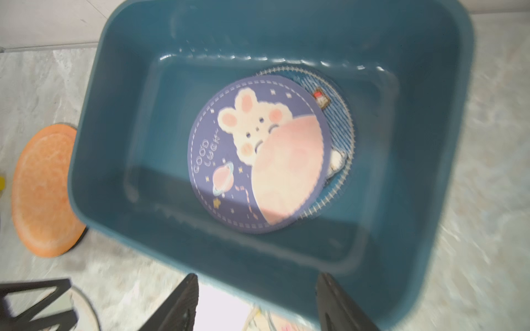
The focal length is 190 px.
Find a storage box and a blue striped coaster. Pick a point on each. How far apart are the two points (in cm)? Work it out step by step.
Storage box: pixel (201, 257), depth ≈ 19.1 cm
Blue striped coaster: pixel (341, 120), depth ≈ 20.8 cm
Offset in the image plane ≈ 20.4 cm
Depth offset = 20.8 - 19.1 = 1.7 cm
Straight-line distance = √(offset in the image plane² + depth offset²) = √(20.4² + 1.7²) = 20.5 cm
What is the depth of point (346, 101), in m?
0.21
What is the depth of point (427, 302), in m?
0.18
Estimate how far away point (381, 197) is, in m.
0.19
